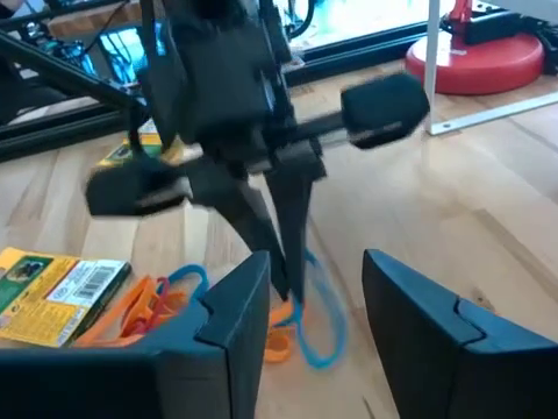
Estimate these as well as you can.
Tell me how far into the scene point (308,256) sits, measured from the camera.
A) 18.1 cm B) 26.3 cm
B
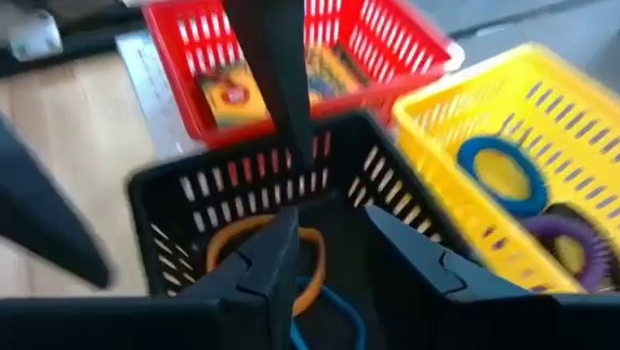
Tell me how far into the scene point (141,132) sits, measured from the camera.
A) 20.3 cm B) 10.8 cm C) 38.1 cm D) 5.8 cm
C
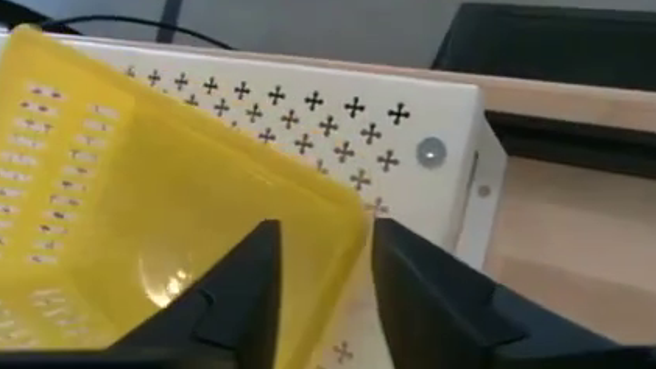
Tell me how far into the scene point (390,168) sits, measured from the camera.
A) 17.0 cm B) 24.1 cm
A
